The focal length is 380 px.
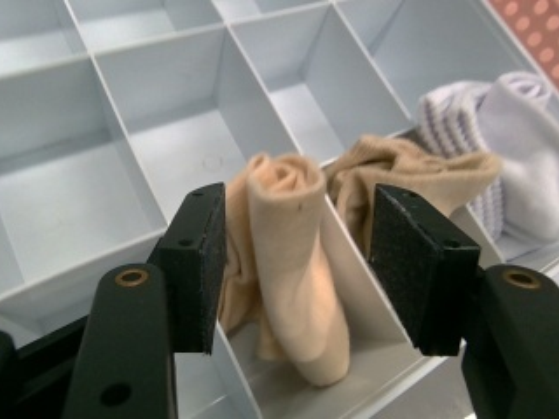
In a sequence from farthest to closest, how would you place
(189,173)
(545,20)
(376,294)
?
(545,20)
(189,173)
(376,294)

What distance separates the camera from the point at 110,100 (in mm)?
141

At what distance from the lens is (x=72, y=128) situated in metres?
0.179

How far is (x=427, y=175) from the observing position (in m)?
0.138

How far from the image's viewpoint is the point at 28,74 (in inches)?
5.45

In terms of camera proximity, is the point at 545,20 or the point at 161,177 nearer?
the point at 161,177

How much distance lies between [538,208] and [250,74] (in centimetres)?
13.4

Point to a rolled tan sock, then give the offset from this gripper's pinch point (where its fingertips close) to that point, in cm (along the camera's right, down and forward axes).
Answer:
(289, 262), offset (-0.2, 1.0, 0.7)

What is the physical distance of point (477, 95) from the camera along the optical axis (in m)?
0.175

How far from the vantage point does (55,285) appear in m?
0.126

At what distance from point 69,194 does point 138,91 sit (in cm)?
6.0

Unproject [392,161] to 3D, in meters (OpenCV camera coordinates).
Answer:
(0.046, -0.020, 0.158)

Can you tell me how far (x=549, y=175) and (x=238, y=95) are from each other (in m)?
0.141

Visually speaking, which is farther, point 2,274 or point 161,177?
point 161,177

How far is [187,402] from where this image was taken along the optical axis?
16.0cm

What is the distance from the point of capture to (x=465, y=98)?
158 millimetres

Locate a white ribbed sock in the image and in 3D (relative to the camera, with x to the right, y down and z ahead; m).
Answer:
(521, 175), at (0.102, -0.014, 0.164)

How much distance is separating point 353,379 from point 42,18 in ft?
0.778

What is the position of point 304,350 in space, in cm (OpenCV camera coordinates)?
(0.9, 5.0, 13.6)
